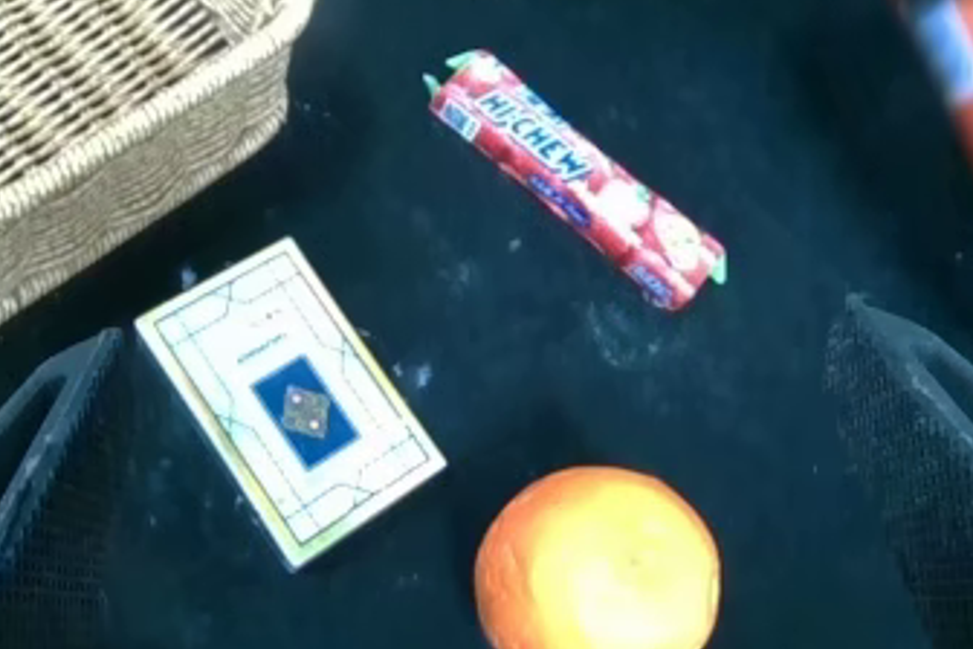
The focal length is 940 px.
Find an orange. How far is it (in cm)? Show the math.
Location: (600, 554)
Endpoints: (476, 583), (719, 583)
Apparent size = 719 - 476 = 243 px
True size: about 7.1 cm
Depth = focal length * true size / apparent size = 940 * 7.1 / 243 = 27.5 cm
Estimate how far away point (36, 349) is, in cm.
30.7
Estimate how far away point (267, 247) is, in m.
0.317
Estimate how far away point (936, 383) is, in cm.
10.0
